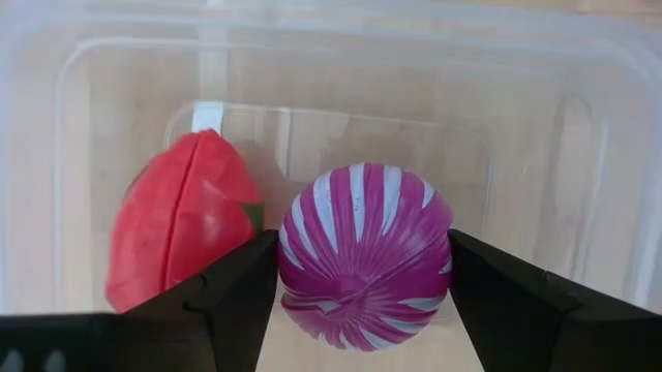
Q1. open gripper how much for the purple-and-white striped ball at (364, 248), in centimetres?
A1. approximately 4.9 centimetres

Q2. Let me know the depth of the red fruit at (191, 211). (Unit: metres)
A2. approximately 0.096 metres

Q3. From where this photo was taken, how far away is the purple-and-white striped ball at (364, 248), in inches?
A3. approximately 3.5 inches

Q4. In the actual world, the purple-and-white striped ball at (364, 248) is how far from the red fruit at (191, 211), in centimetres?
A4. approximately 5.1 centimetres

